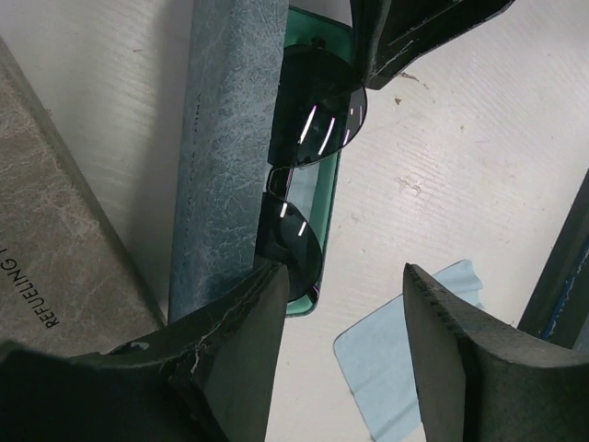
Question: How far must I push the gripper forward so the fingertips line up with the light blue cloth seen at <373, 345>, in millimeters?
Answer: 32

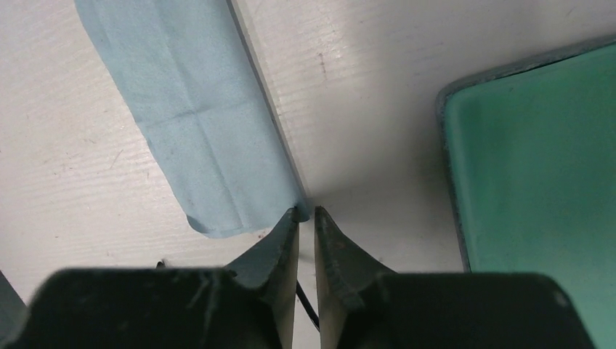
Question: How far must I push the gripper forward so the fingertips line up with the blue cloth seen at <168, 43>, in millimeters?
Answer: 52

